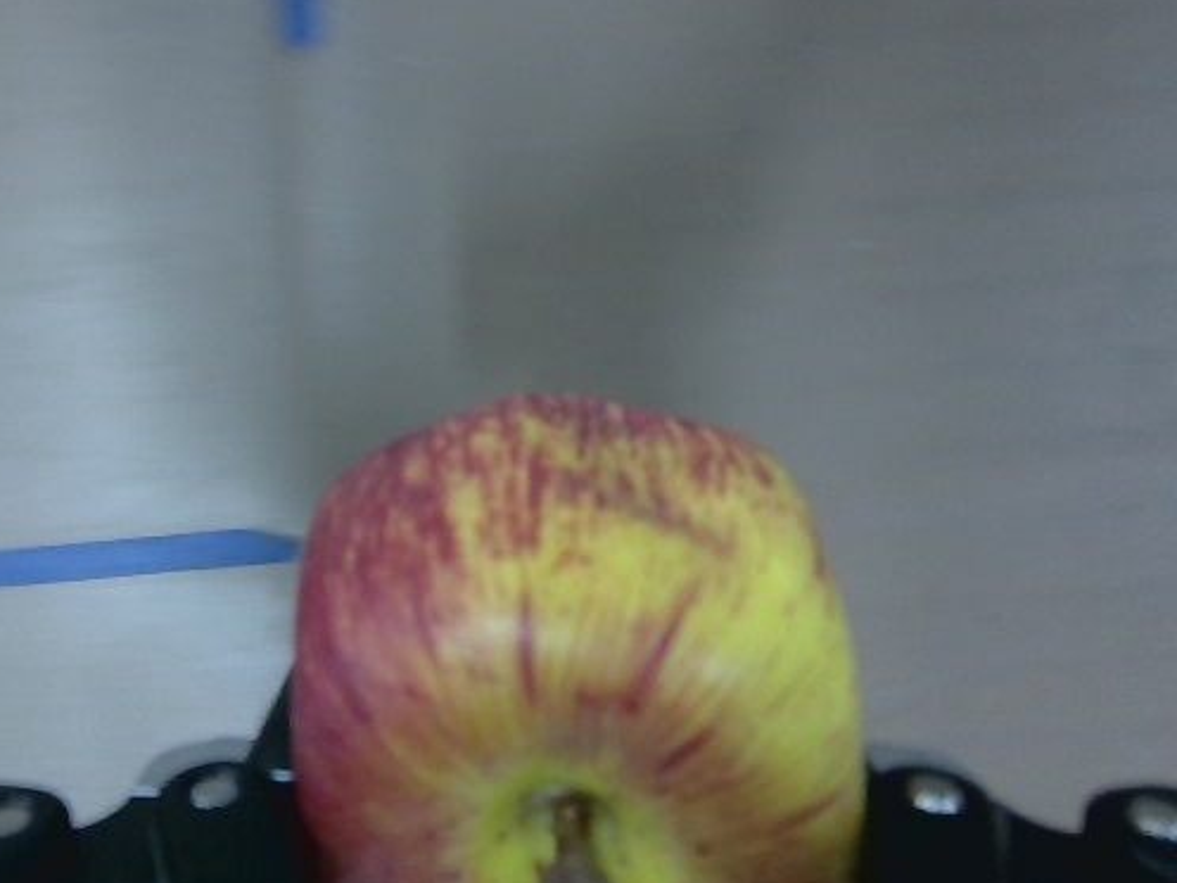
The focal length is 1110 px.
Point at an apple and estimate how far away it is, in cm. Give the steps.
Pixel: (573, 677)
Edge pixels: (297, 646), (850, 646)
Apparent span = 850 - 297 = 553 px
Physical span ~ 5.7 cm
Depth = focal length * physical span / apparent span = 1110 * 5.7 / 553 = 11.4 cm
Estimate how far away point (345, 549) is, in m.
0.117
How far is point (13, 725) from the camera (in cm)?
30.3
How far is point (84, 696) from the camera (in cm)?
30.2
